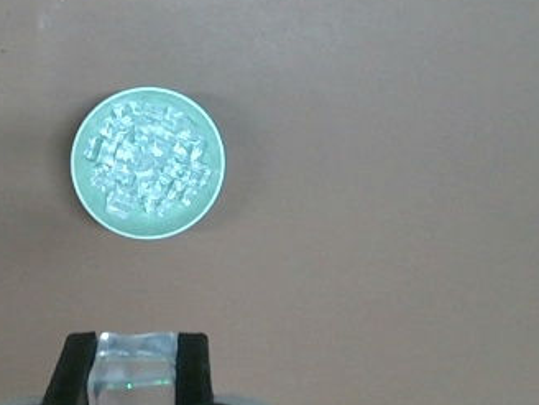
Ignore everything else; how wide is the pale green bowl @ [82, 170] (millimeters)? No need to be exact.
Answer: 138 mm
